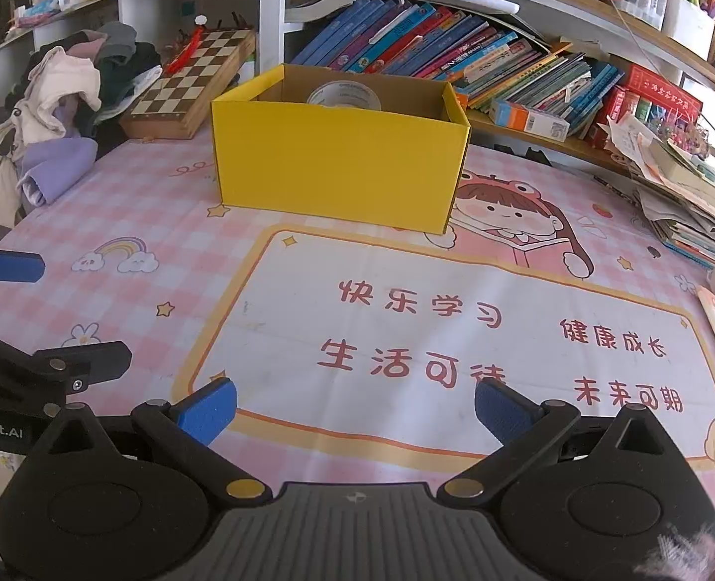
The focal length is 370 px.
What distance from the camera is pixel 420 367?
10.02 inches

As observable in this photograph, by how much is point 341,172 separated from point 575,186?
43.4 cm

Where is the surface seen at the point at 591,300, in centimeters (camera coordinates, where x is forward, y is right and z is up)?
(32.4, 23.8, -1.0)

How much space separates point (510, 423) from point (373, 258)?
0.25 m

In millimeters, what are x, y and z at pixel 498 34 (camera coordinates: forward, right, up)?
(512, 253, 457)

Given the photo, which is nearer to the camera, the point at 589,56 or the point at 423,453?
the point at 423,453

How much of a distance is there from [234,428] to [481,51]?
687mm

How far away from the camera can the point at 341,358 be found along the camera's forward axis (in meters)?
0.25

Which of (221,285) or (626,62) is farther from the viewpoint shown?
(626,62)

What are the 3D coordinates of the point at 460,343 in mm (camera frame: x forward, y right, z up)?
(273, 78, -40)

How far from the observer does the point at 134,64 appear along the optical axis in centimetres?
53.1

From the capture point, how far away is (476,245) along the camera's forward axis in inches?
14.43

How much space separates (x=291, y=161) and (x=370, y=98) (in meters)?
0.13

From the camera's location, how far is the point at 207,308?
276 millimetres

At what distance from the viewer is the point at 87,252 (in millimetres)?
310

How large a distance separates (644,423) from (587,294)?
314mm

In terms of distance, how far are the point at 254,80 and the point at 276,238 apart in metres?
0.20

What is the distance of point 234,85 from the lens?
2.142ft

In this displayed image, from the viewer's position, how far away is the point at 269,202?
37.1 cm

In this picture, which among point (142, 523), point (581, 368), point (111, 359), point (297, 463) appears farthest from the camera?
point (581, 368)

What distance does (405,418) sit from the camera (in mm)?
225

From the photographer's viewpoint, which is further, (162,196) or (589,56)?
(589,56)

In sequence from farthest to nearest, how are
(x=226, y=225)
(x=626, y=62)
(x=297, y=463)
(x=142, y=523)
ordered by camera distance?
(x=626, y=62) → (x=226, y=225) → (x=297, y=463) → (x=142, y=523)
